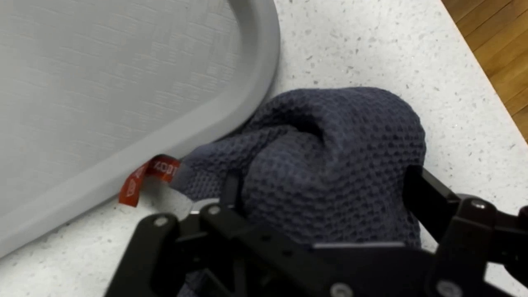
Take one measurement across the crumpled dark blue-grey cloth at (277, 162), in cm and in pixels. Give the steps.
Real size ≈ 11.8 cm
Opposite edges: (182, 159), (406, 167)
Size in the image = √((406 − 182)² + (167 − 159)²) = 224 px
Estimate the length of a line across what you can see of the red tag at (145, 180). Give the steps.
Real size ≈ 3.7 cm
Opposite edges: (118, 200), (176, 159)
Size in the image = √((176 − 118)² + (200 − 159)²) = 71 px
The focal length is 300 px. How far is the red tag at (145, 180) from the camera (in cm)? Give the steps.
Depth = focal length × real size ÷ size in the image = 300 × 3.7 ÷ 71 = 15.6 cm
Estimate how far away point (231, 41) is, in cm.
17.1
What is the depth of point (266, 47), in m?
0.160
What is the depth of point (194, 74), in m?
0.174
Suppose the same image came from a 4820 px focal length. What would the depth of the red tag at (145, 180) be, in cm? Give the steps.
Depth = focal length × real size ÷ size in the image = 4820 × 3.7 ÷ 71 = 251.2 cm
